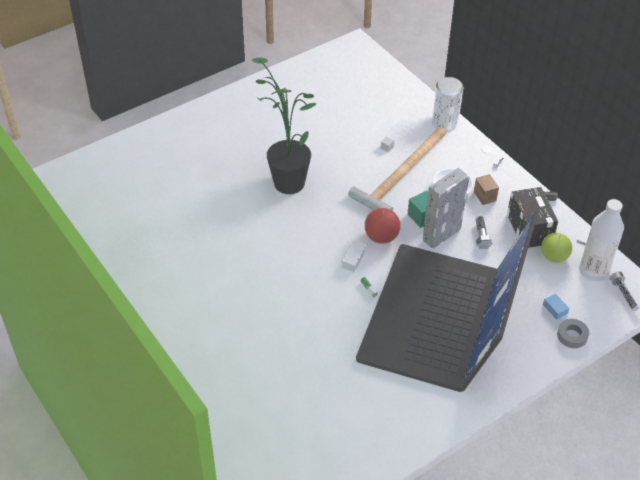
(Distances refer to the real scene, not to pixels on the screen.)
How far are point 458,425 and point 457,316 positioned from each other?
25.7 cm

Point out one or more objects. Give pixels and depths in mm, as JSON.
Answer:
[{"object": "block", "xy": [556, 306], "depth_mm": 2208}, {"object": "laptop", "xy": [442, 314], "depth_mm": 2201}]

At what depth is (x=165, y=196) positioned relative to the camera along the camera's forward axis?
243.8cm

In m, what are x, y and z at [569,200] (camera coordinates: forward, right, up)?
(3.003, 0.715, 0.113)

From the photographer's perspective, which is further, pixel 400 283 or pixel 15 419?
pixel 15 419

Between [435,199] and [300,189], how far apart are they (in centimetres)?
36.5

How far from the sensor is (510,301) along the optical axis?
1976 mm

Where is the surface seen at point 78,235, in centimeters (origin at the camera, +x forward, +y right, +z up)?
(155.6, -35.9, 0.7)

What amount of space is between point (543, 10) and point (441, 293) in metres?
0.933

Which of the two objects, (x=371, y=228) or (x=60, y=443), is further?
(x=60, y=443)

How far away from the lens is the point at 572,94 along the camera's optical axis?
2792 mm

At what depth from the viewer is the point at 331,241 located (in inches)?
92.55

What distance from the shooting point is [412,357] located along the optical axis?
6.983ft

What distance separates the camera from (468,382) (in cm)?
205.2

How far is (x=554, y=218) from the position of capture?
2300 mm

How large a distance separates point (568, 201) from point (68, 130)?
1706mm

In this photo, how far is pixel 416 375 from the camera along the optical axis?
82.66 inches

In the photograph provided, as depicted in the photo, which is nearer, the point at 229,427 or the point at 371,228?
the point at 229,427
